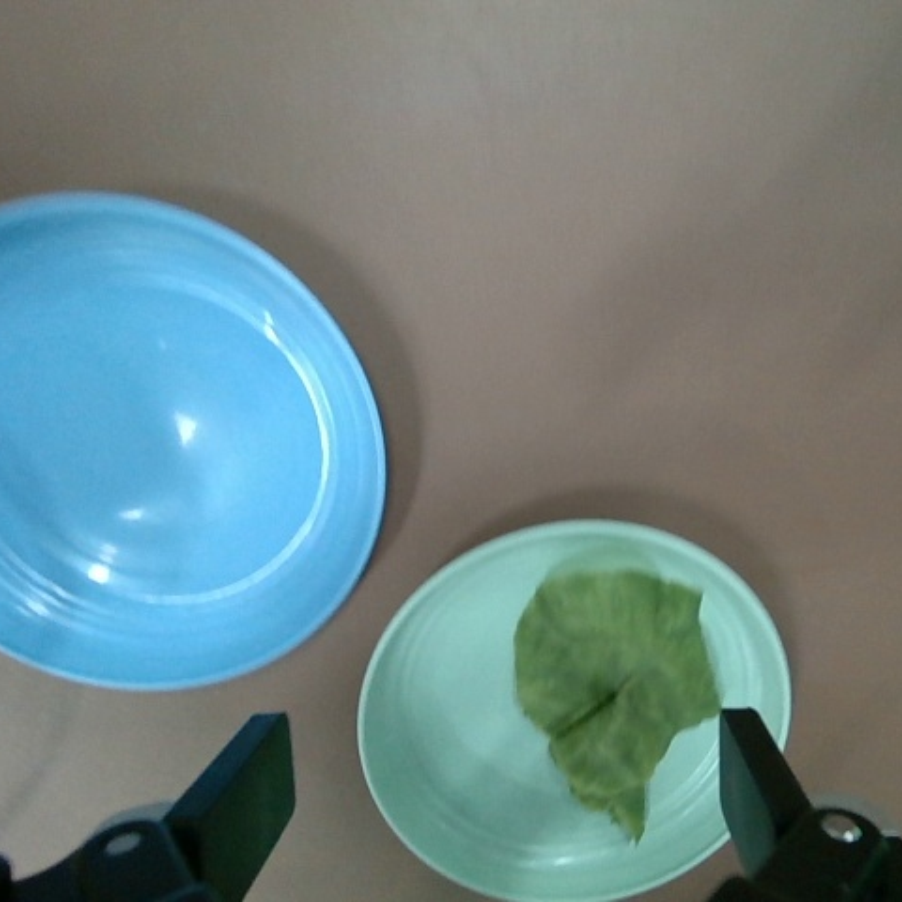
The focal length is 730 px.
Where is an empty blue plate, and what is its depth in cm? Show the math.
Pixel: (139, 451)
Edge pixels: (168, 205), (168, 688)
Apparent size = 688 - 205 = 483 px
Actual size: about 19.7 cm
Distance = focal length * actual size / apparent size = 730 * 19.7 / 483 = 29.8 cm
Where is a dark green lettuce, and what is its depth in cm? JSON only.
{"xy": [609, 688], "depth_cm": 33.6}
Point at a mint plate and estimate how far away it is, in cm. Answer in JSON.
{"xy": [438, 771], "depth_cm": 35.0}
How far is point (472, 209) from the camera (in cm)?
29.4
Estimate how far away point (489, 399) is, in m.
0.315
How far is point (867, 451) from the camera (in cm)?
33.7
